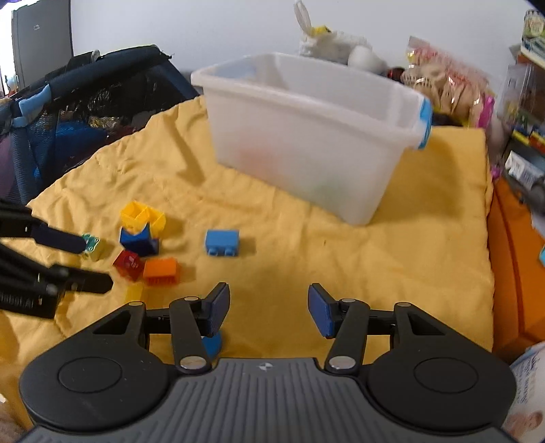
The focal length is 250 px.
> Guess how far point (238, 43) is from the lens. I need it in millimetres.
Maybe 706 mm.
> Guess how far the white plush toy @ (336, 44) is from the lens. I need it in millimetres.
Maybe 481 mm.
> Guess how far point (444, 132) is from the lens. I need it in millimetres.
Maybe 338 mm.
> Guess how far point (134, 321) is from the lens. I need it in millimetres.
Maybe 72 mm.
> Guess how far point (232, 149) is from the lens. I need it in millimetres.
Maybe 310 mm.
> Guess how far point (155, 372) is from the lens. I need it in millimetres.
Maybe 48 mm.
